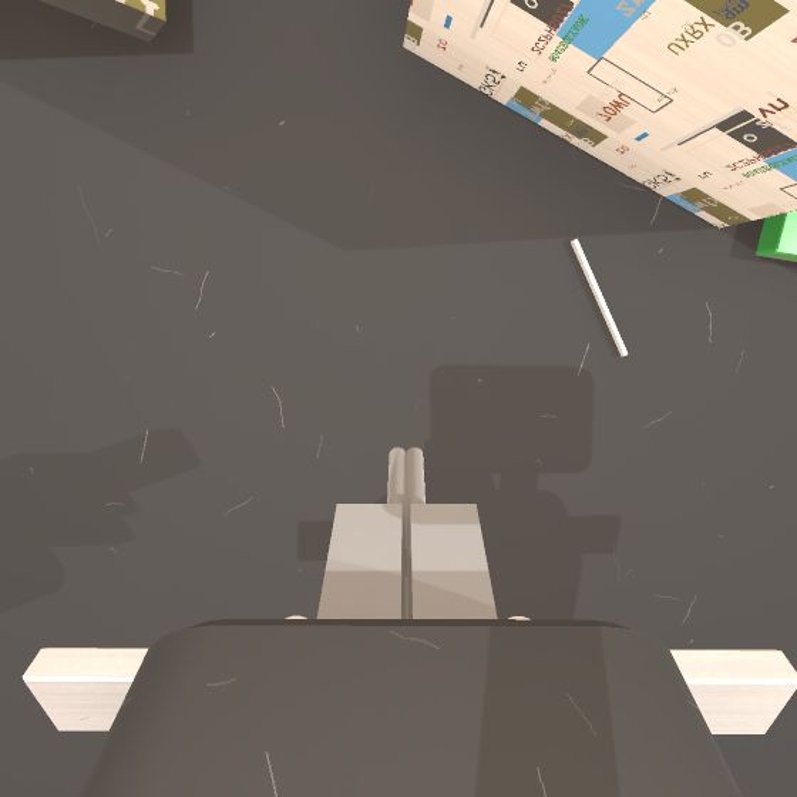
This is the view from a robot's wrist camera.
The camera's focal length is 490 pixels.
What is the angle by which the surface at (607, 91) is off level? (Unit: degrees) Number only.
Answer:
90
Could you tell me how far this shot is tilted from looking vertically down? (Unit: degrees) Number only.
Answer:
11
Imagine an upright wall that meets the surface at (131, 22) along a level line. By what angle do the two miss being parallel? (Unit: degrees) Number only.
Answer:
0
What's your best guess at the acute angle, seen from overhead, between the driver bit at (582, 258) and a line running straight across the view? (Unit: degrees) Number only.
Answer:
61
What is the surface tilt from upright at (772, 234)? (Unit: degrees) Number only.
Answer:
1
